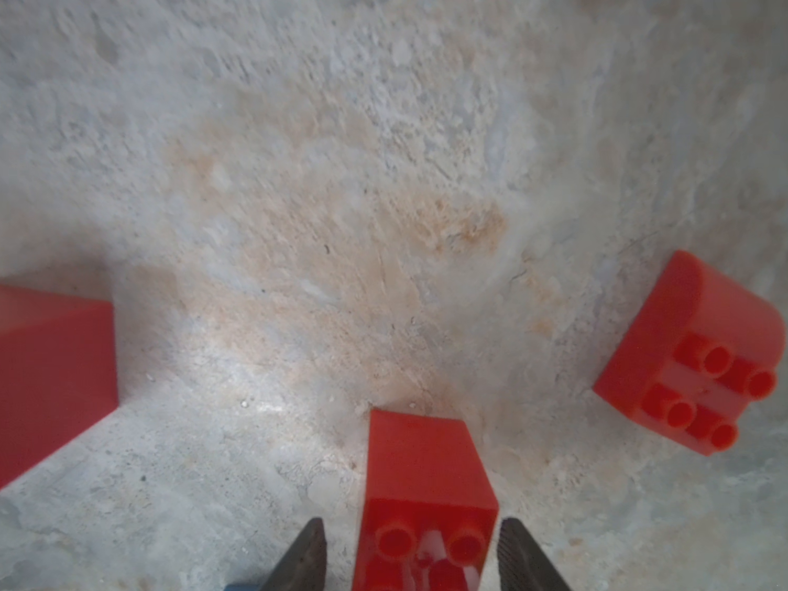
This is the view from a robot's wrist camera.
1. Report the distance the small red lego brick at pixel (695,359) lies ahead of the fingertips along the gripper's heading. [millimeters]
19 mm
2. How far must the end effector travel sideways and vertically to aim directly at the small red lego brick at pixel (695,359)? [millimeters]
Right: 75 mm, up: 39 mm
